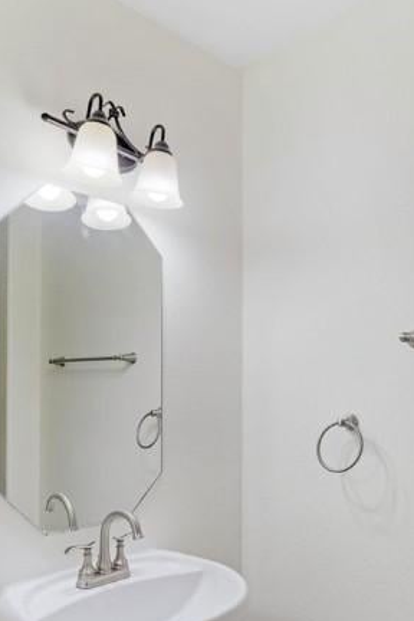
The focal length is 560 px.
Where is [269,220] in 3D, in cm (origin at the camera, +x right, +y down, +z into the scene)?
(22, -30, 201)

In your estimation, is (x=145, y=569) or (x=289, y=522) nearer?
(x=145, y=569)

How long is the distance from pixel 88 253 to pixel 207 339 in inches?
20.2

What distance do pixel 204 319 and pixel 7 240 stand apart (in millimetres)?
707

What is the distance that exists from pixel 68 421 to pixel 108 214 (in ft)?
1.98

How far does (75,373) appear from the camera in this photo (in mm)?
1576

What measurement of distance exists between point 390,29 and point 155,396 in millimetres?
1284

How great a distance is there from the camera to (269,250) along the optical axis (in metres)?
2.00

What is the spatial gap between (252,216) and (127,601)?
1.34 meters

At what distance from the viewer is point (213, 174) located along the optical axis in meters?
2.02

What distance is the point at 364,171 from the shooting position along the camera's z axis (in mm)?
1758

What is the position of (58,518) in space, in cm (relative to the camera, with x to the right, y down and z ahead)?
(-40, 56, 146)

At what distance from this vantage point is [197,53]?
2.03 meters

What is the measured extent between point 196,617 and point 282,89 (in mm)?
1684

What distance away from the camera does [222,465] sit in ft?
6.31

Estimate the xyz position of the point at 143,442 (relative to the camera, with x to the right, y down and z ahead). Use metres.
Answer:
(-0.20, 0.41, 1.71)

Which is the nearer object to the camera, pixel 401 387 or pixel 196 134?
pixel 401 387

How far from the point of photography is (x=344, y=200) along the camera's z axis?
1800mm

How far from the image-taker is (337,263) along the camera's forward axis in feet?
5.87

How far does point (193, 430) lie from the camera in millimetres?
1848

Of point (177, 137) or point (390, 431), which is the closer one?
point (390, 431)
